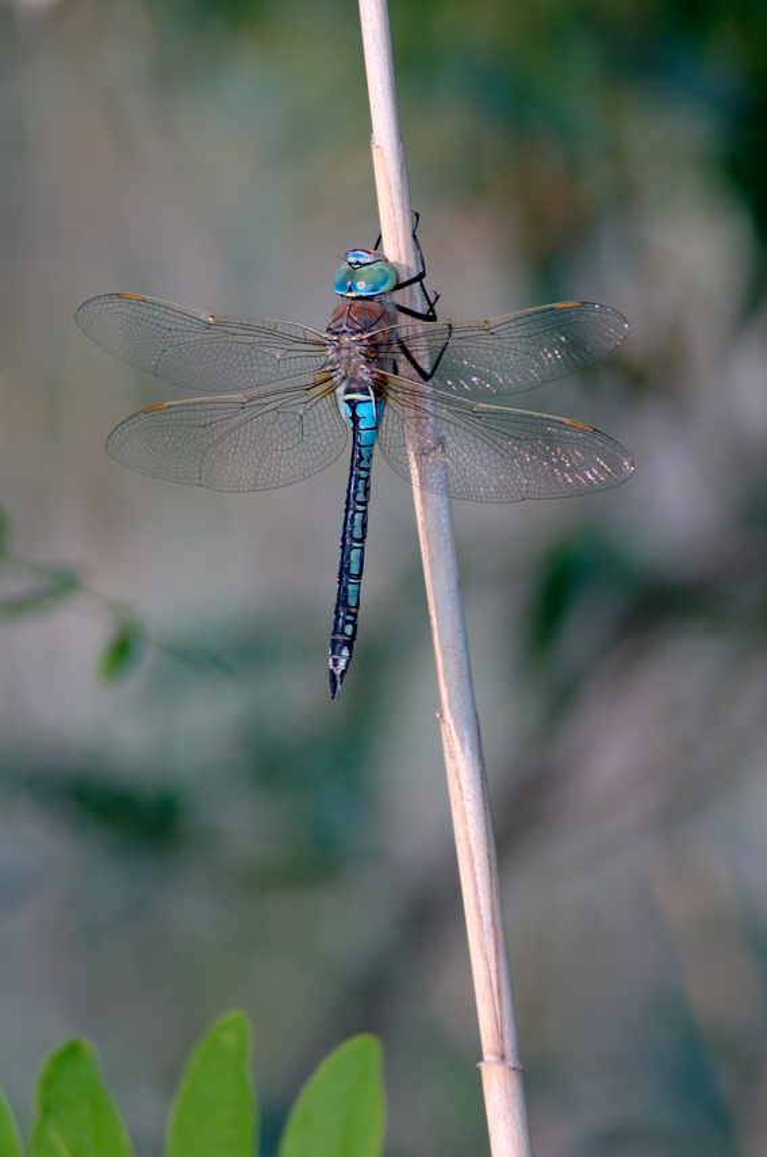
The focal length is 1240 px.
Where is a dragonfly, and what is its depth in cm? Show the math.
Pixel: (360, 395)
Edges: (80, 326), (628, 456)
Apparent size = √((628 - 80)² + (456 - 326)²) = 563 px
True size ≈ 8.7 cm
Distance = focal length · true size / apparent size = 1240 · 8.7 / 563 = 19.2 cm
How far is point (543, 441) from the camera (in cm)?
18.7
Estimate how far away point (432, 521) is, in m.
0.154
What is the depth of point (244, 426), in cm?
20.4
